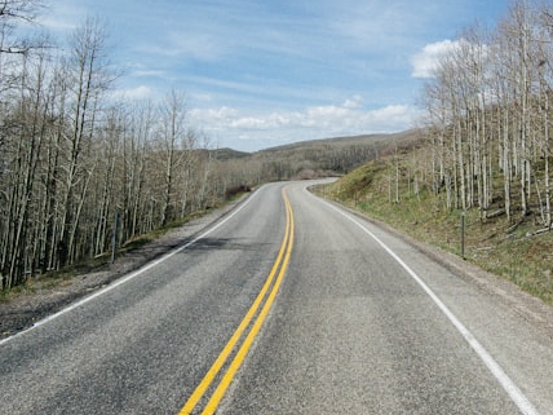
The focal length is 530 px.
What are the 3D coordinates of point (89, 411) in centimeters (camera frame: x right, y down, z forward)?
(-170, 186, 554)

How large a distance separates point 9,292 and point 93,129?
733 inches

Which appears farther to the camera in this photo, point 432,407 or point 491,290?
point 491,290

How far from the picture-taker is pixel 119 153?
42.4m

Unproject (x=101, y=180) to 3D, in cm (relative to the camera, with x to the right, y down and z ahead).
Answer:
(-1193, -218, 3833)

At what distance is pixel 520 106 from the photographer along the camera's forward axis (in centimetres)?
2317

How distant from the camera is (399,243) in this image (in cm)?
2040

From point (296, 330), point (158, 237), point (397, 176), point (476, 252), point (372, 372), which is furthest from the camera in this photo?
point (397, 176)

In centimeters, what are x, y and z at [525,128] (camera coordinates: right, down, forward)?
(1057, -334, 2112)

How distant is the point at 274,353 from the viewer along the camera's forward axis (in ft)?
23.6

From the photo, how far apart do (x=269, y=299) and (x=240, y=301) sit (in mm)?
559

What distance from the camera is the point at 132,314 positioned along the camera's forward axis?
31.3 ft

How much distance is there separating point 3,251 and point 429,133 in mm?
29588

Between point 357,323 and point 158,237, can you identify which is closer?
point 357,323

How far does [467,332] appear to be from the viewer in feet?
25.7

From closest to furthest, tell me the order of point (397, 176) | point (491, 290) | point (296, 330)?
point (296, 330) < point (491, 290) < point (397, 176)

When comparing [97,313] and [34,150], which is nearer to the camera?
[97,313]

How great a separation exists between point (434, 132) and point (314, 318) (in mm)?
28765

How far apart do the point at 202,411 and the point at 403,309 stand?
197 inches

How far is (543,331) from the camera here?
788 cm

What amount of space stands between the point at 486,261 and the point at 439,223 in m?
12.3

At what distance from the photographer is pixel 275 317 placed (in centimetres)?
913

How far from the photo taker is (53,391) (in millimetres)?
6148
